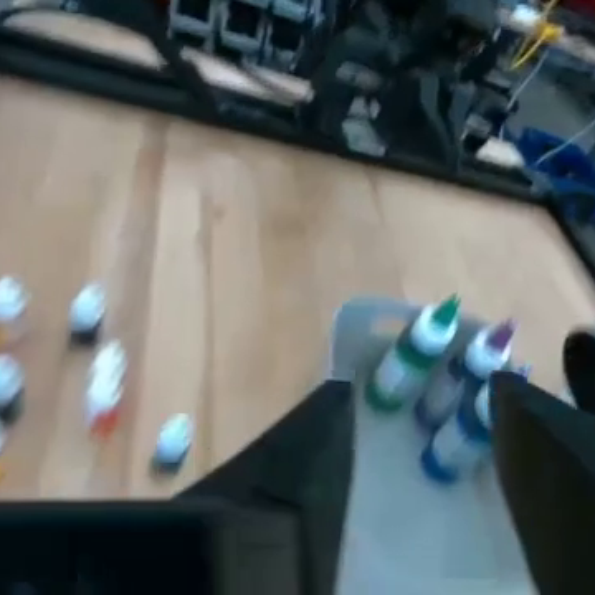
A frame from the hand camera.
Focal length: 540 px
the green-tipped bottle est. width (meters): 0.030
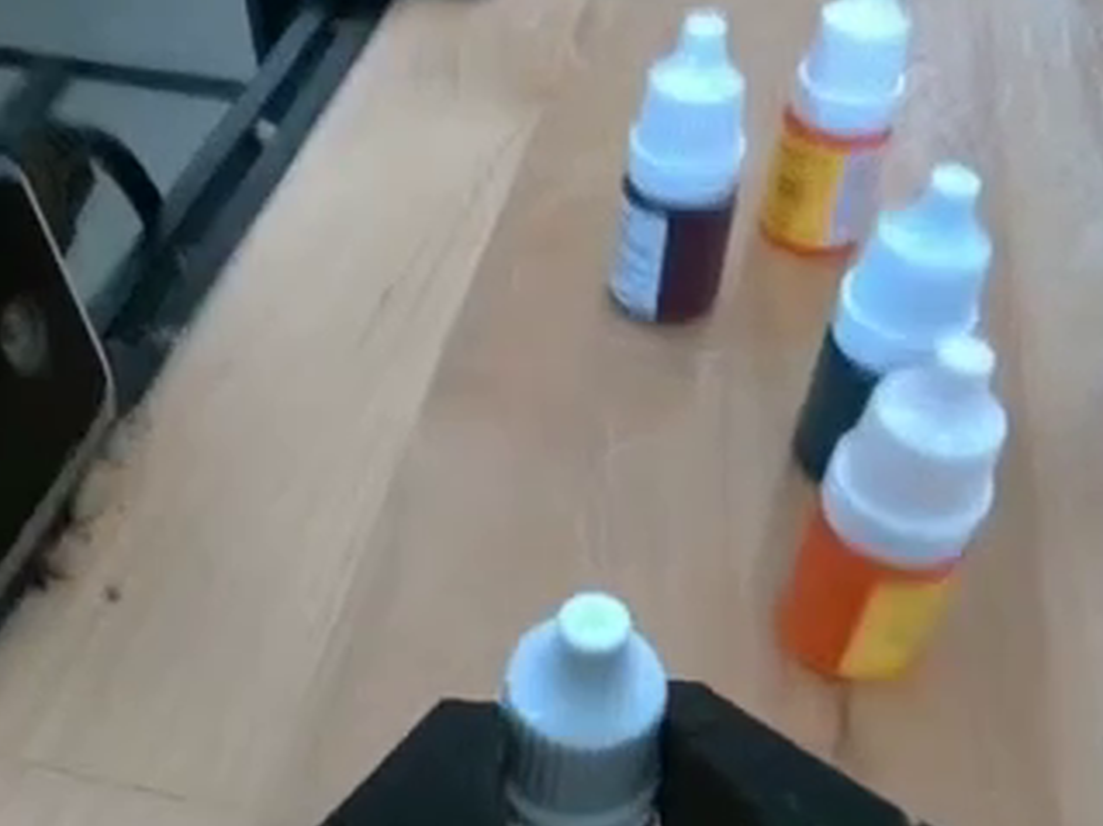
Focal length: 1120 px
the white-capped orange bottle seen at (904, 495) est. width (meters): 0.017
